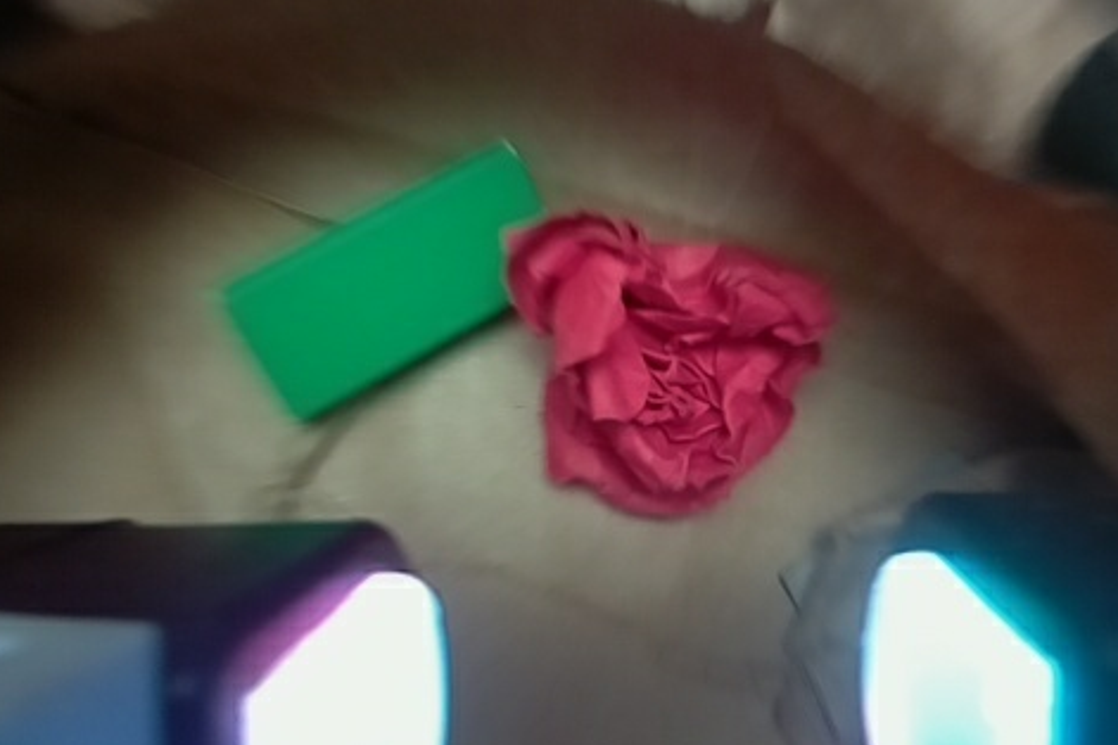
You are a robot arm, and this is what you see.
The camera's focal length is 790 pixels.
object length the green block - 6.2 cm
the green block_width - 3.0 cm
